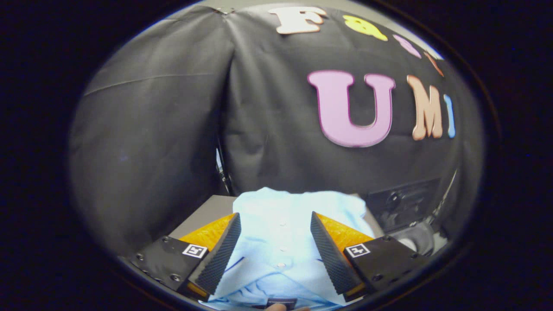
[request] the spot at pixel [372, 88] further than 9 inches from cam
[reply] Yes
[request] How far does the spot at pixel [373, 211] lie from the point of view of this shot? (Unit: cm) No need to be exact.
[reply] Looks like 31 centimeters.
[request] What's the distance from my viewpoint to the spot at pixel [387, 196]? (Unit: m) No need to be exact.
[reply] I'd say 0.29 meters.
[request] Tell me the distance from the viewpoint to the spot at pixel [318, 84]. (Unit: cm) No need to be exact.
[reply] About 40 centimeters from the camera.
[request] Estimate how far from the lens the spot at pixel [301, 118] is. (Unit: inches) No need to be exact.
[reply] Somewhere near 18 inches.
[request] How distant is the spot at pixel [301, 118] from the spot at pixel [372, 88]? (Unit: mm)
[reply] About 295 millimeters.
